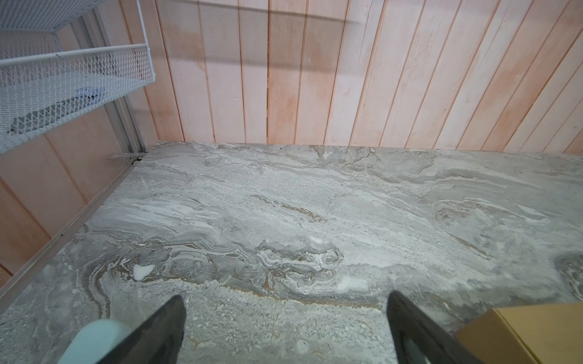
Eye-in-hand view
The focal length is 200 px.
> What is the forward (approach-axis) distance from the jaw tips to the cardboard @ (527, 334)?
0.9 inches
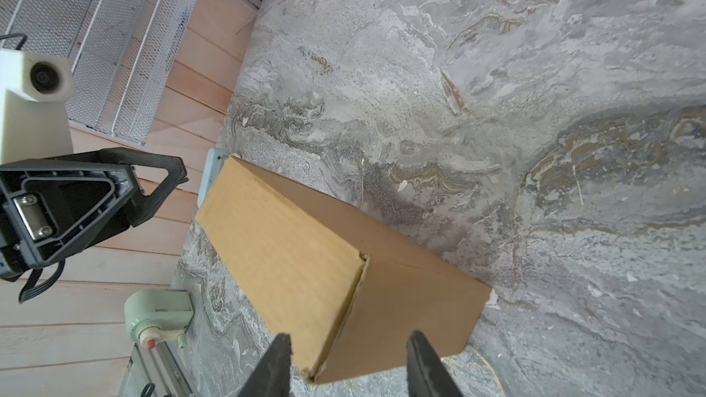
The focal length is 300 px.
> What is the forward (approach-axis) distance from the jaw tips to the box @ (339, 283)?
1.1 inches
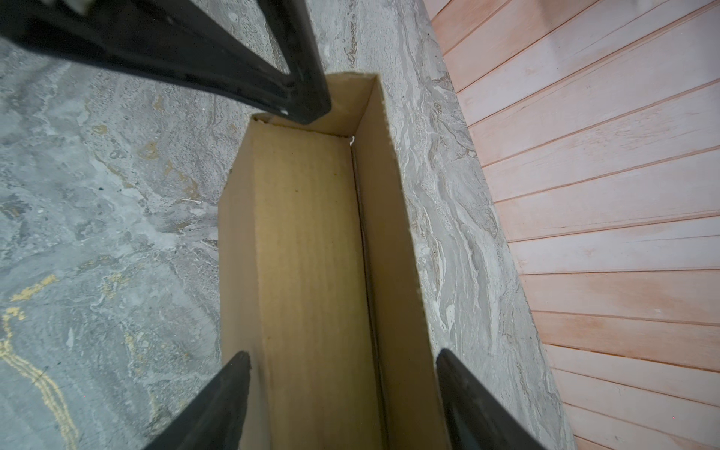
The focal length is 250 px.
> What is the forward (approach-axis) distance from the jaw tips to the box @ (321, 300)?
0.7 inches
